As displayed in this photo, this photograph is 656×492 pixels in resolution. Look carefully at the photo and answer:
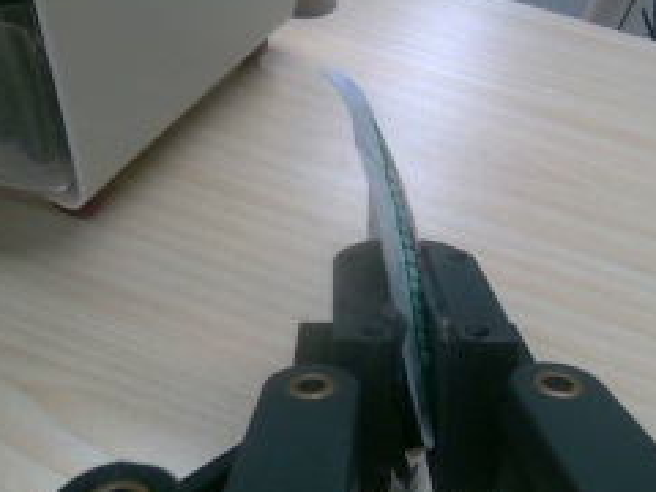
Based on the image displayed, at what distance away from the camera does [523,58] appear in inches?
12.70

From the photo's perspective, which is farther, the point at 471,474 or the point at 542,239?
the point at 542,239

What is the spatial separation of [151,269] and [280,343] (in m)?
0.049

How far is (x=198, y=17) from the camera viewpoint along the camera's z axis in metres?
0.204

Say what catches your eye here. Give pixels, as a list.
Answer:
- thin packet (384, 179)

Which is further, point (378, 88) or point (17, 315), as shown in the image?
point (378, 88)

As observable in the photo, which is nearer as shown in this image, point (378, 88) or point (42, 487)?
point (42, 487)

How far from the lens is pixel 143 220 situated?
0.680 ft

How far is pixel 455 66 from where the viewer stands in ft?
1.007

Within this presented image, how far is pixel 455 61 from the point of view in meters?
0.310

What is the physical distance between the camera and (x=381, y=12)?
33.9cm

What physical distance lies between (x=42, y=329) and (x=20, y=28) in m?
0.082

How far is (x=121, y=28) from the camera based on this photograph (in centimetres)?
16.7

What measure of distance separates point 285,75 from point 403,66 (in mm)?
62

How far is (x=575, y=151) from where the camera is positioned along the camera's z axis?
268 millimetres

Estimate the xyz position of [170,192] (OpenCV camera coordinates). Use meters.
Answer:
(-0.057, -0.019, 0.218)

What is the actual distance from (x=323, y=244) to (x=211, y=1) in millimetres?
93

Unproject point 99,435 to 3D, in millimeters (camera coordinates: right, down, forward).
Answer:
(-59, 49, 155)
